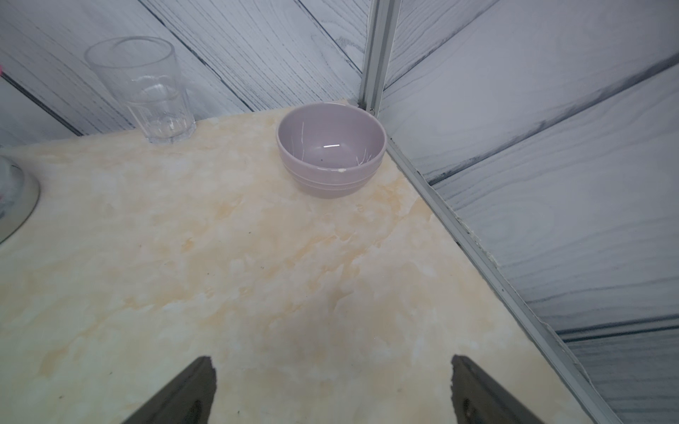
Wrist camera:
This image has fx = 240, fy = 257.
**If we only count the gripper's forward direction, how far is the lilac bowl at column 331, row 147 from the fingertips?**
Roughly 0.249 m ahead of the tips.

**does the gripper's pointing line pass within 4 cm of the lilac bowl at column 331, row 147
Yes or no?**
yes

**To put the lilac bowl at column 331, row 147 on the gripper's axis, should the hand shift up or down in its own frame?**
You'd move up.

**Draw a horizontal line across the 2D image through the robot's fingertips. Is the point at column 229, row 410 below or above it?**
The point at column 229, row 410 appears below the robot's fingertips in the 2D image.

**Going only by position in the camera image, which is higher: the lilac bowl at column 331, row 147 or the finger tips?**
The lilac bowl at column 331, row 147 is higher in the camera image.

